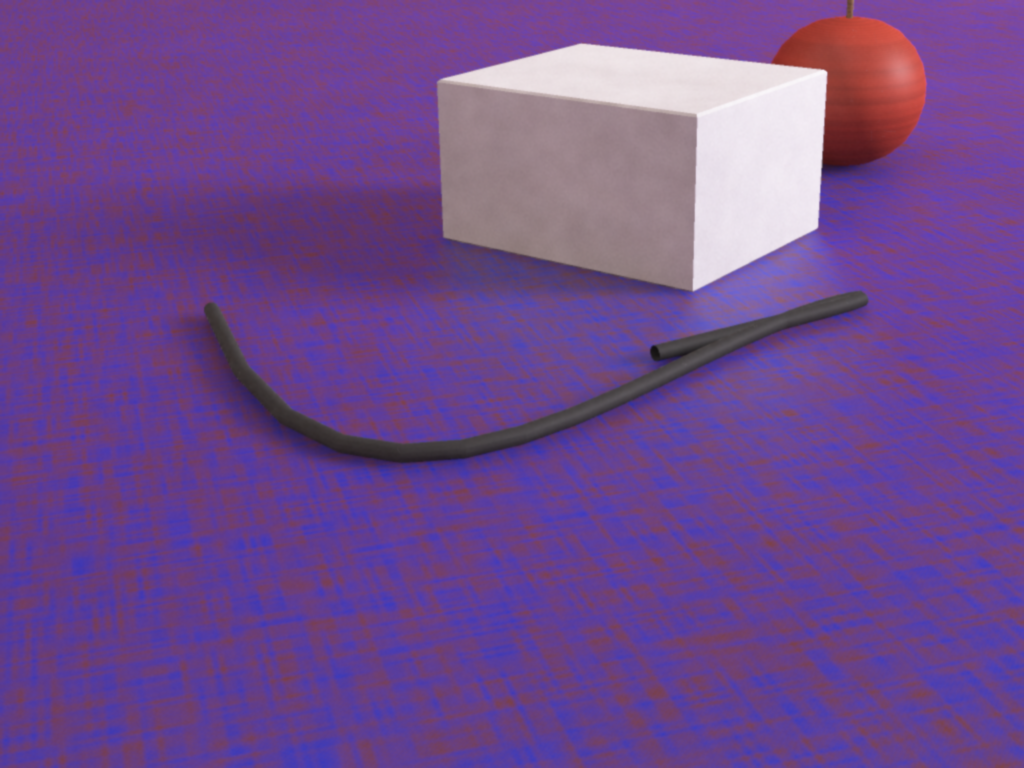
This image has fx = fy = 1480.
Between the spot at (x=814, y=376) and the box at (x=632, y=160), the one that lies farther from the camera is the box at (x=632, y=160).
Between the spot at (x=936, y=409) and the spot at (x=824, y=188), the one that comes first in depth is the spot at (x=936, y=409).
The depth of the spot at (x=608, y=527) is 0.312 metres.
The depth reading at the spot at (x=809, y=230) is 0.502 metres.
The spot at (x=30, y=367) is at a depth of 0.404 metres.
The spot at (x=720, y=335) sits 0.405 metres from the camera.
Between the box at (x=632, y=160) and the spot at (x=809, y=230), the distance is 0.086 metres.
